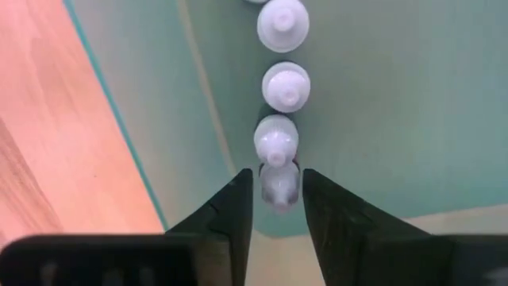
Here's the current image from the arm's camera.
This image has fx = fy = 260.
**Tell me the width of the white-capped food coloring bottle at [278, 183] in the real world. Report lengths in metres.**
About 0.015 m.

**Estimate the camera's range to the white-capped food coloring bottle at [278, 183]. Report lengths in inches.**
About 4.1 in.

